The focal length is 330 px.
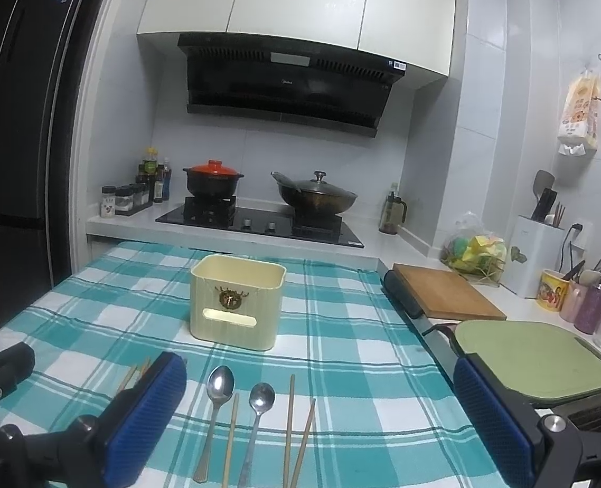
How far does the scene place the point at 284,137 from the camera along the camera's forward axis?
4.834ft

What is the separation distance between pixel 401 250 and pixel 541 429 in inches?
45.63

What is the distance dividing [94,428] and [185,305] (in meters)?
0.635

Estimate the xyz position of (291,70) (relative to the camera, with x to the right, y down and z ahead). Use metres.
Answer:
(-0.046, -0.718, 1.205)

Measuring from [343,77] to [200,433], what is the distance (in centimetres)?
131.2

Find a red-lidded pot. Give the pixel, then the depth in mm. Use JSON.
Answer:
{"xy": [213, 181], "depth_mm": 1184}

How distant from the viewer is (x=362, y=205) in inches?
61.94

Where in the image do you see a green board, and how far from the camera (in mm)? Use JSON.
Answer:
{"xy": [535, 360], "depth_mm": 459}

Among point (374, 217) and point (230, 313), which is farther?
point (374, 217)

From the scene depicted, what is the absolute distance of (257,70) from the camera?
3.944 feet

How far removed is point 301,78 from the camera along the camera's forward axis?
4.037 feet

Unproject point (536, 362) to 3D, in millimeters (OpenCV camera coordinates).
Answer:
(432, 215, 449)

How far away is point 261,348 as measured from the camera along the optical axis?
1.805ft

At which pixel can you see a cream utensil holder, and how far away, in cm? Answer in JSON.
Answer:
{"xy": [235, 300], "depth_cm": 52.5}

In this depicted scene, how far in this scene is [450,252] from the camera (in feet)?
3.419

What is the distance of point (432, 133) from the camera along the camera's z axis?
1212 mm

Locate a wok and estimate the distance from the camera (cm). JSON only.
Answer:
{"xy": [316, 197], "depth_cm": 115.7}

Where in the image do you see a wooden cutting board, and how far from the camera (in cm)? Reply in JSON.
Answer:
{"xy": [445, 297], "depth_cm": 70.3}

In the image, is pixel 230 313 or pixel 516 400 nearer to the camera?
pixel 516 400

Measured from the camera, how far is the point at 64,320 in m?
0.498

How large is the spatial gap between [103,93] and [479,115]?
1.344 meters

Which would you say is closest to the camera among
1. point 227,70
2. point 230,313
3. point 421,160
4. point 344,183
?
point 230,313
